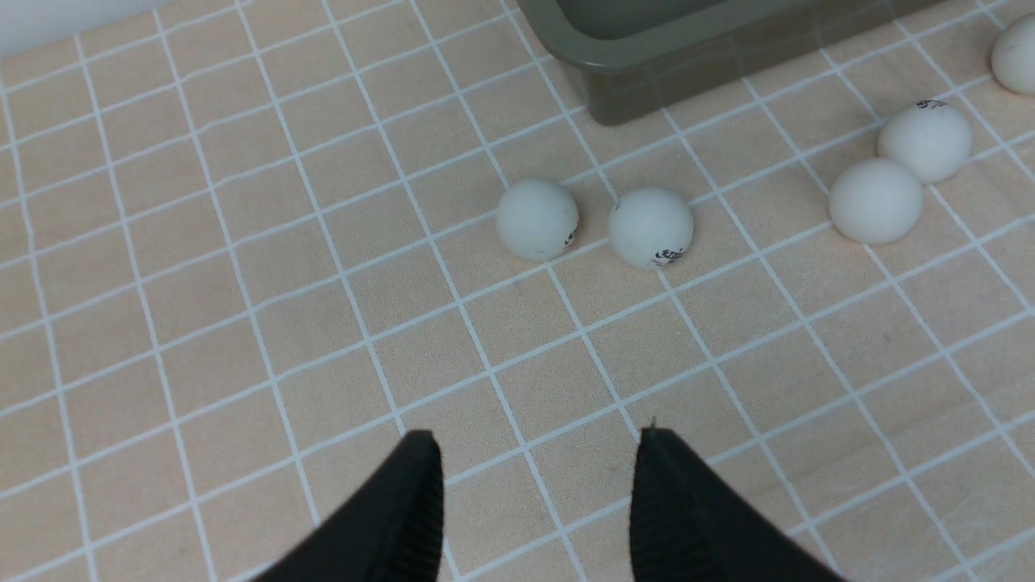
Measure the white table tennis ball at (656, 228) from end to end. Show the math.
Actual size ≈ 3.8 cm
Edge pixels: (609, 228), (693, 228)
Size in the image = 693 - 609 = 84 px
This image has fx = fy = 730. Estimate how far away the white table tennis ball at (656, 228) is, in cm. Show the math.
Distance from the camera = focal length * actual size / size in the image = 730 * 3.8 / 84 = 33.0 cm
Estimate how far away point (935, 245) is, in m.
0.357
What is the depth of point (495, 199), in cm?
38.1
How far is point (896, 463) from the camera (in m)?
0.317
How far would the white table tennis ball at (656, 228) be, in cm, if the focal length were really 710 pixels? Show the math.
Distance from the camera = focal length * actual size / size in the image = 710 * 3.8 / 84 = 32.1 cm
